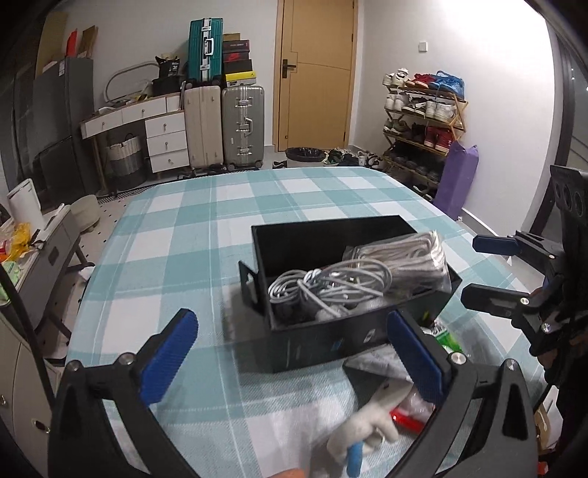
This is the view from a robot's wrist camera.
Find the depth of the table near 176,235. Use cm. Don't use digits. Thirty-two centimetres
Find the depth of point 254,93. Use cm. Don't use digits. One hundred forty-eight centimetres
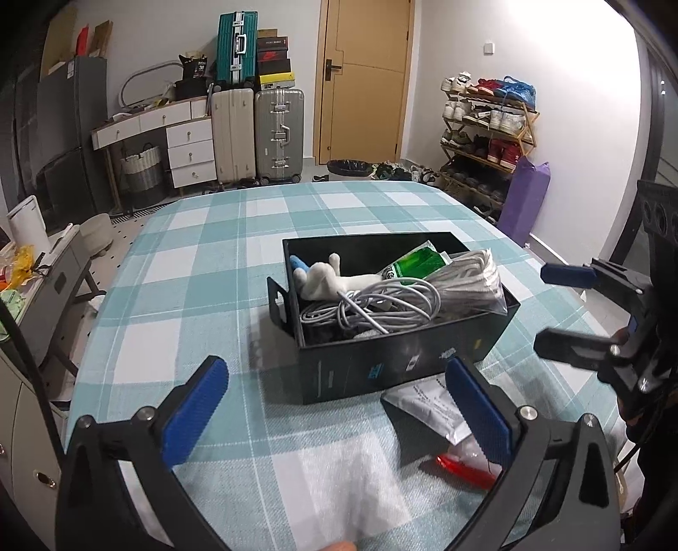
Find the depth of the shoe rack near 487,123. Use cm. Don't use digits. One hundred fourteen centimetres
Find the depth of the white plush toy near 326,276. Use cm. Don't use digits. Twenty-two centimetres
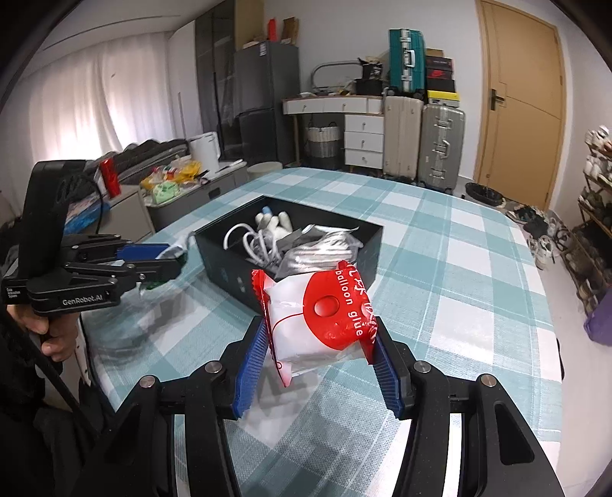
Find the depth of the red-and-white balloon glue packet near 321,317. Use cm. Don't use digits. Eleven centimetres
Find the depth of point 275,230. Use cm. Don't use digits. Twenty-nine centimetres
